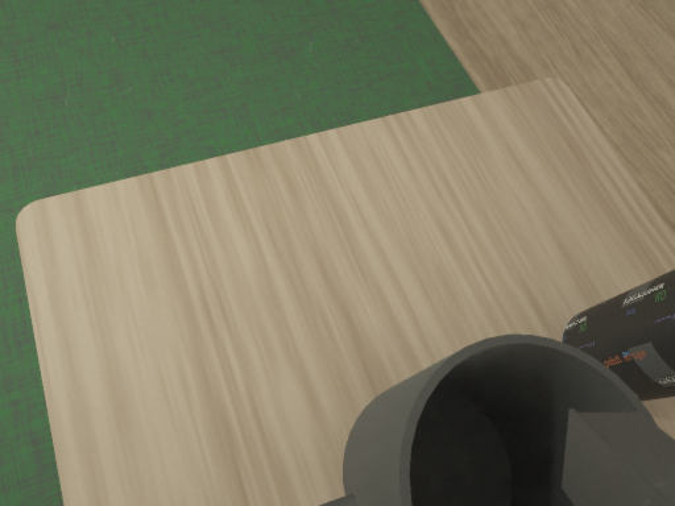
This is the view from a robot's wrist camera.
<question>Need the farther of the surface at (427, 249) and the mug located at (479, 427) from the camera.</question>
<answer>The surface at (427, 249)</answer>
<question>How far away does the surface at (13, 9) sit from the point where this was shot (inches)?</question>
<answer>12.0 inches</answer>
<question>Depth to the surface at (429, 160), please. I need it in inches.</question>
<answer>11.9 inches</answer>
